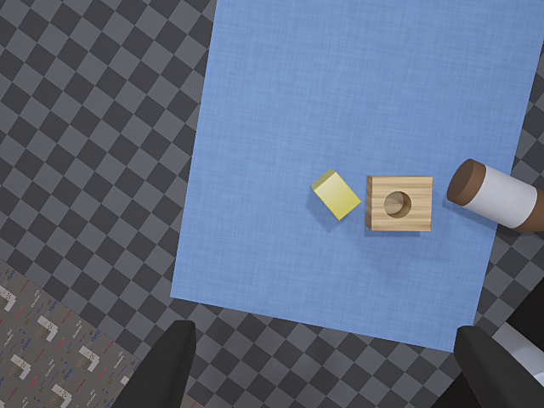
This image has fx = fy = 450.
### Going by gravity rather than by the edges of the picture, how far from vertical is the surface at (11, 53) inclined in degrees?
90

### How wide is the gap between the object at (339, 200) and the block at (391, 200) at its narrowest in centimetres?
1.7

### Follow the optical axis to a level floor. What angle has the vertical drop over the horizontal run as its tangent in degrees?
83

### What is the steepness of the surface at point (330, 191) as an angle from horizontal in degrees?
0

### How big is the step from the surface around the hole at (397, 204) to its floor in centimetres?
3.9

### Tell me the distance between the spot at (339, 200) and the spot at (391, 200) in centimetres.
10.8

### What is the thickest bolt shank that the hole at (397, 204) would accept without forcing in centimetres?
3.1

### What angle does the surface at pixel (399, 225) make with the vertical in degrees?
90

